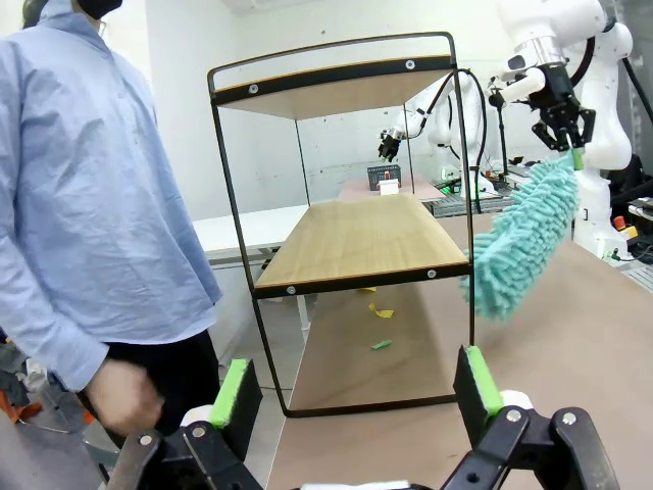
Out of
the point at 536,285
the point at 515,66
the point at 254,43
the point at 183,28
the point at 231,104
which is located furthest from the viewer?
the point at 254,43

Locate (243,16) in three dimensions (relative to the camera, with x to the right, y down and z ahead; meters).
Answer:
(-0.834, -2.338, 3.119)

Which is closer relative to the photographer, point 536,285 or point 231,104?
point 231,104

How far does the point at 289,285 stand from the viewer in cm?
33.2

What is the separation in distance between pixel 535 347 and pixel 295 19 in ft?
12.111

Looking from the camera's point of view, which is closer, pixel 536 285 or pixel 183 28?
pixel 536 285

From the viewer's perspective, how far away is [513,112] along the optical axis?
10.589ft

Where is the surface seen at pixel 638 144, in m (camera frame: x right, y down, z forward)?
(3.281, -1.118, 2.762)

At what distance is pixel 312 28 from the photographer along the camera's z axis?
3.183 metres

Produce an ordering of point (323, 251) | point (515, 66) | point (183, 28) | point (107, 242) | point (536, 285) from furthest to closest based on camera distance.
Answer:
1. point (183, 28)
2. point (536, 285)
3. point (515, 66)
4. point (107, 242)
5. point (323, 251)

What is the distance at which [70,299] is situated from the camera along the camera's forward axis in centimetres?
41.0

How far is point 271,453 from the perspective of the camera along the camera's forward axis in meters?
1.334

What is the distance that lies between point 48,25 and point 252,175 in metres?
2.995

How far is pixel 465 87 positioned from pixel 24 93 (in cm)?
198.9

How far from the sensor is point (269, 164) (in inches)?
140.64

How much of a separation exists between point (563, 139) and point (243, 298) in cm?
219.3

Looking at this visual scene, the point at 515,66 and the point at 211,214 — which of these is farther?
the point at 211,214

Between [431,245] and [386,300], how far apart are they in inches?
10.64

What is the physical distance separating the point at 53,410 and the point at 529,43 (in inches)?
100.59

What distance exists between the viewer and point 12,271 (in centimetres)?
31.3

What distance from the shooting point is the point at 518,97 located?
490 millimetres

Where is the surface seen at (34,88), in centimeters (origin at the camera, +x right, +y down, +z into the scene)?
(-38.0, -21.1, 33.5)

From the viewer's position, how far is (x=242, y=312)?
7.786 ft
